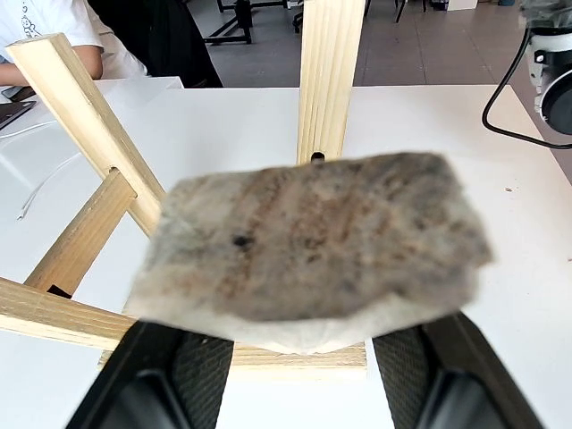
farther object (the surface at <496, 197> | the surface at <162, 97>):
surface at <162, 97>
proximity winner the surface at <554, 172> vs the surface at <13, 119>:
surface at <554, 172>
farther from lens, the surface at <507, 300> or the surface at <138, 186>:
surface at <507, 300>
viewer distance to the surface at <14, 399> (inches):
9.5
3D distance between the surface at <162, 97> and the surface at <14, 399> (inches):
23.7
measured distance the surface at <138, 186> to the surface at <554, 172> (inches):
19.5
